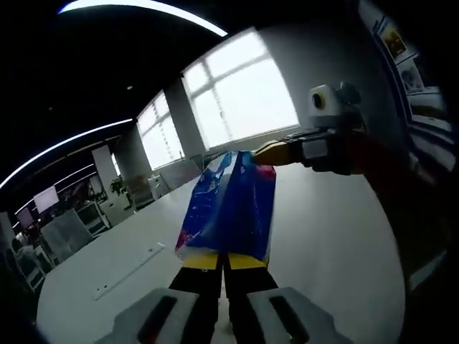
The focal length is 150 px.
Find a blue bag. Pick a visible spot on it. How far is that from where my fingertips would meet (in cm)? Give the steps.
Where the fingertips would meet: pixel (223, 240), depth ≈ 12.4 cm
Blue bag: pixel (226, 220), depth ≈ 12.0 cm
Forward = object depth - fingertip depth = 12.0 - 12.4 = -0.4 cm
Right of the fingertips ≈ 0.3 cm
Down from the fingertips ≈ -1.9 cm
Total distance = sqrt(forward^2 + right^2 + down^2) = sqrt((-0.4)^2 + 0.3^2 + (-1.9)^2) = 2.0 cm
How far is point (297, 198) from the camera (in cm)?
42.2
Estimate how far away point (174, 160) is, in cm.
366.1
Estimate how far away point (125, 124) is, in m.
4.09
